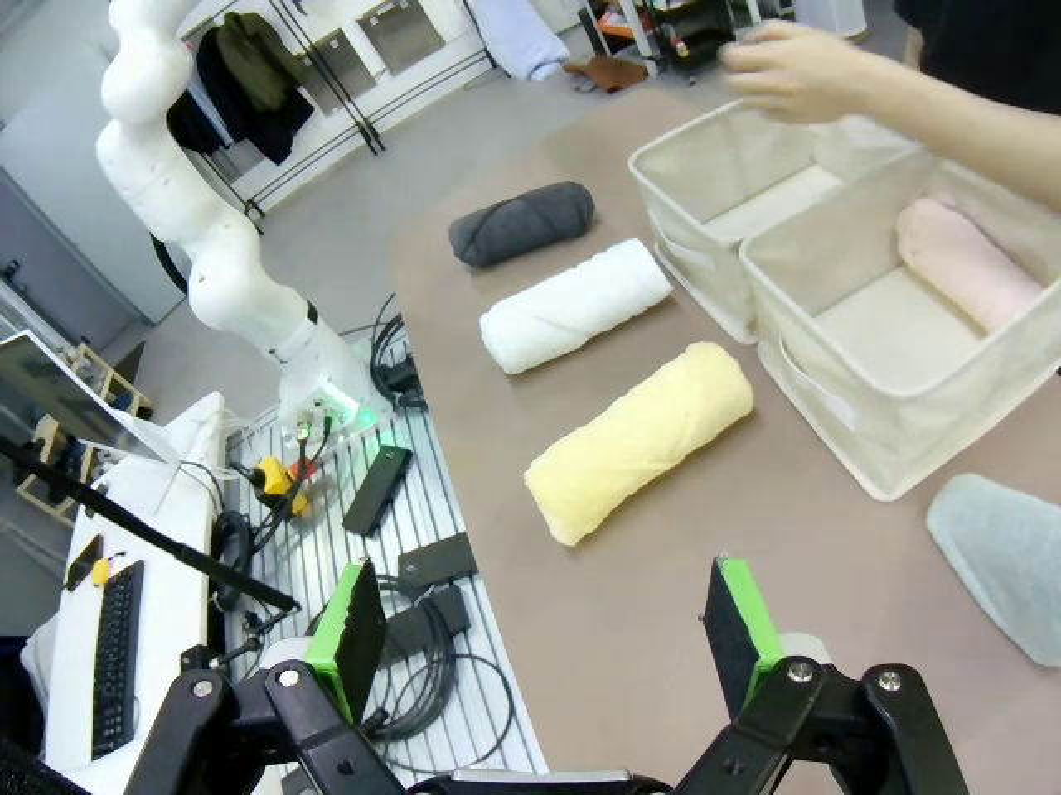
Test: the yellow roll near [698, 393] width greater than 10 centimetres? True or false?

false

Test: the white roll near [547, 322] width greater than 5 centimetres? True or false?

true

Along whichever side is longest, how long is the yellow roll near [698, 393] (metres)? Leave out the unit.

0.218

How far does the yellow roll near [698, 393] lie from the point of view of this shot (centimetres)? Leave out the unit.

51.3

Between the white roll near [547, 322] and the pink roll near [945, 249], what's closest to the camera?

pink roll

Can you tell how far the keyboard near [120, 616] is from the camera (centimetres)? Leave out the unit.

89.5

